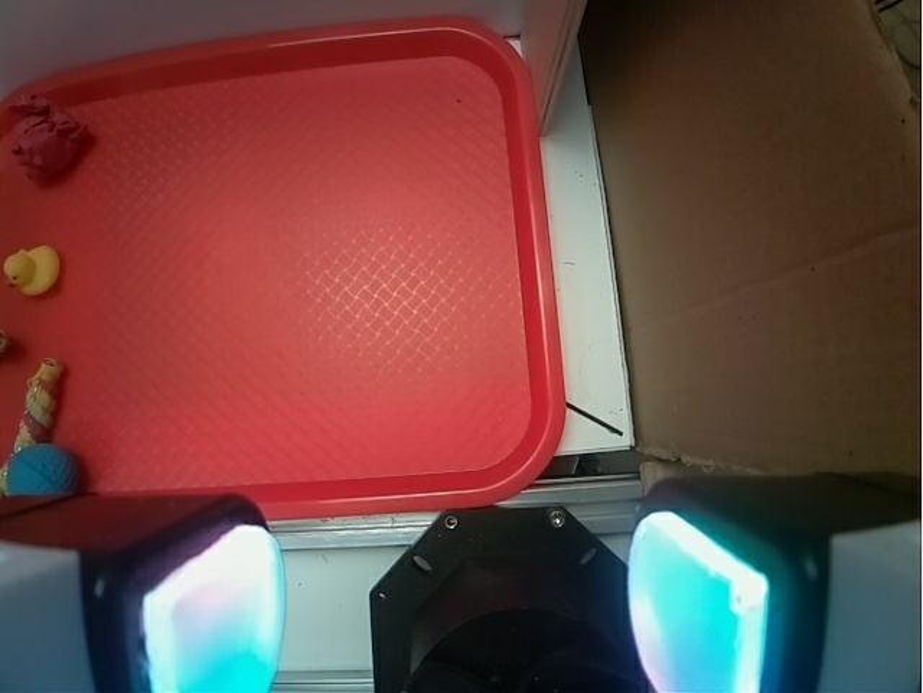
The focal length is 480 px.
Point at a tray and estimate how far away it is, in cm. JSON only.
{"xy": [318, 259], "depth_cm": 30.2}
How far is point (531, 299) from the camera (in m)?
0.292
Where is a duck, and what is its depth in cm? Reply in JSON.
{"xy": [32, 267], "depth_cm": 28.7}
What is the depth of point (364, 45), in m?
0.307
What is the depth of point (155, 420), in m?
0.294
